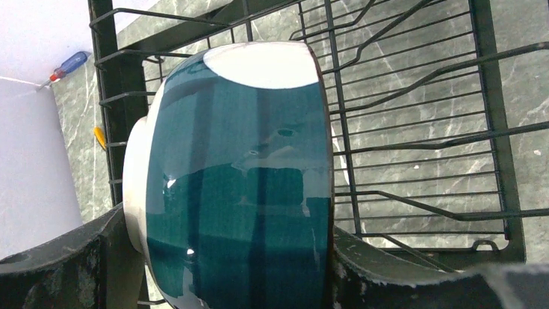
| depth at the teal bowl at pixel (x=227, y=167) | 9 cm |
